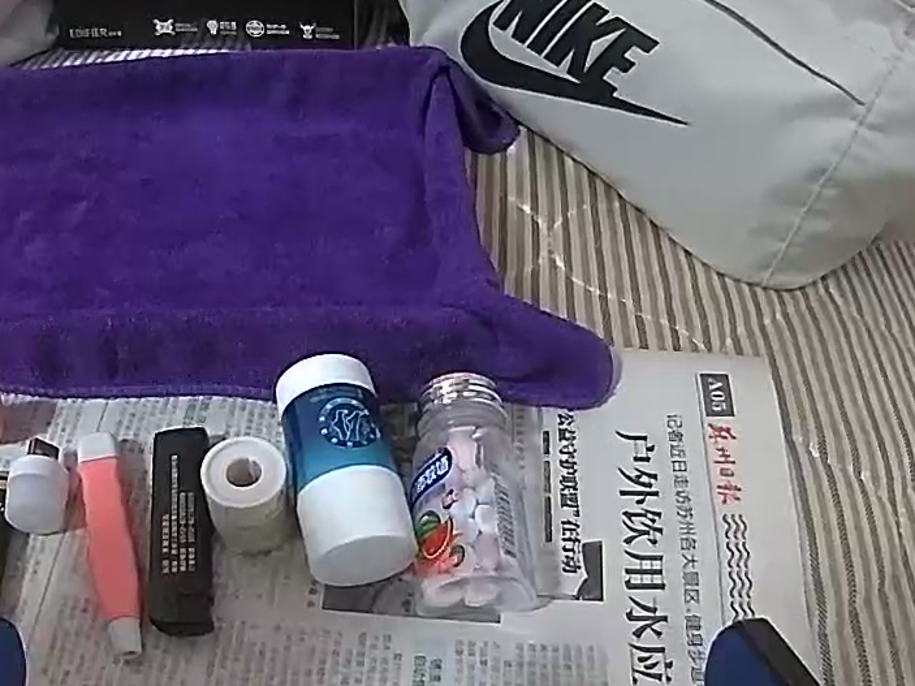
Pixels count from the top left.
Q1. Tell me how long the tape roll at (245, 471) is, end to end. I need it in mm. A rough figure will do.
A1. 40 mm

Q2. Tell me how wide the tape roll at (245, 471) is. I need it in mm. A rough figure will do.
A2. 25 mm

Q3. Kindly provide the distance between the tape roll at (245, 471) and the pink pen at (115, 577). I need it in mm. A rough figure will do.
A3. 57 mm

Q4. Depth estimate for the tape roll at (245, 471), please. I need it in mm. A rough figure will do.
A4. 269 mm

